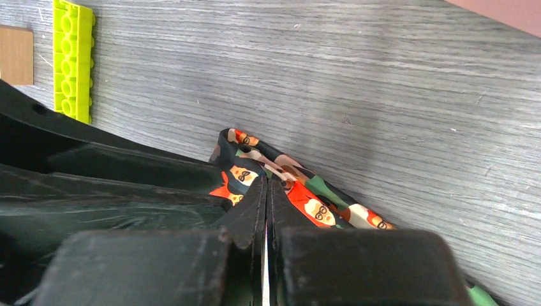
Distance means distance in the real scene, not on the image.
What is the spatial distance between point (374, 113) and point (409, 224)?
0.188ft

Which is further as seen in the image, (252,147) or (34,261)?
(252,147)

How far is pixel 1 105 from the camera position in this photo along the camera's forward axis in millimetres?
101

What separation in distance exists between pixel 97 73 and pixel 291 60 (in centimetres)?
16.6

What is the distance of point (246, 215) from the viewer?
9.3 centimetres

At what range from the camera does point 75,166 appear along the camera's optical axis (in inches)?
4.60

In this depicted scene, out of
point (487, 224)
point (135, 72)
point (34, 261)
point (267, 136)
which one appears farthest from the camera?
point (135, 72)

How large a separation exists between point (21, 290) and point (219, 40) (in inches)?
5.62

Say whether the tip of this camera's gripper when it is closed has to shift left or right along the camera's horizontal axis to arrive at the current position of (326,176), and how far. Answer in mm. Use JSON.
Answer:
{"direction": "right", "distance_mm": 32}

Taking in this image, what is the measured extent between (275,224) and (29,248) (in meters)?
0.087

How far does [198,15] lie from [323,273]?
17.1cm

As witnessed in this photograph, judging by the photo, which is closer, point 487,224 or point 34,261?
point 34,261

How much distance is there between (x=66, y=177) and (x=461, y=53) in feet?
0.516

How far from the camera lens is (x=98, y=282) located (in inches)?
1.21

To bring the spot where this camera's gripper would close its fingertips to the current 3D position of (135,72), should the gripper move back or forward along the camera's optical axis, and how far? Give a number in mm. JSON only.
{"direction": "forward", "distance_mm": 48}

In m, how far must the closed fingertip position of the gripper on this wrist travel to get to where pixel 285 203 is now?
0.044

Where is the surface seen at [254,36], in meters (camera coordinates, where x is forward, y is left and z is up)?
(0.150, 0.010, 0.064)

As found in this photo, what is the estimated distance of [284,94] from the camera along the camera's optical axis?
0.150m

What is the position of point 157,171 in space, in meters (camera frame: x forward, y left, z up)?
(0.130, 0.054, -0.008)

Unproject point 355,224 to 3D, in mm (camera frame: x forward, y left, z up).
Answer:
(141, -42, -36)

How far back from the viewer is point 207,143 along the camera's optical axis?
0.182 m

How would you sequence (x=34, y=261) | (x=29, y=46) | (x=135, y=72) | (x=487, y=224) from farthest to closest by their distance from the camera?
1. (x=29, y=46)
2. (x=135, y=72)
3. (x=487, y=224)
4. (x=34, y=261)

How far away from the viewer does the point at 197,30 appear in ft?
0.545

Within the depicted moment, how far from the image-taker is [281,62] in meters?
0.147

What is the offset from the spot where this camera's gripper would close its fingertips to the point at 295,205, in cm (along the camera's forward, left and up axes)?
(-0.4, -1.5, -1.0)

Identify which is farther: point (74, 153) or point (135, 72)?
point (135, 72)

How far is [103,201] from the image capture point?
0.094 meters
